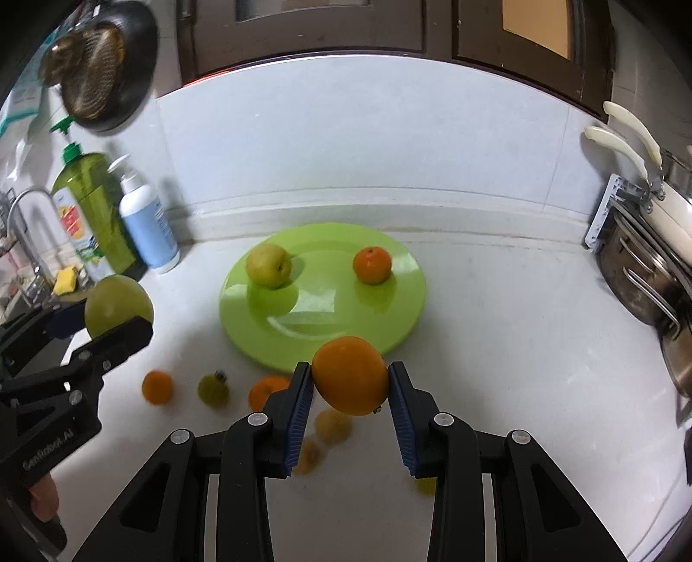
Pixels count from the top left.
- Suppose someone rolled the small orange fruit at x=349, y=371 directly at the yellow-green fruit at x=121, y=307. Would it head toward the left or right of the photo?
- left
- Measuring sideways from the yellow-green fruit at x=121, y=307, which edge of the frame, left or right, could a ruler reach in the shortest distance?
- left
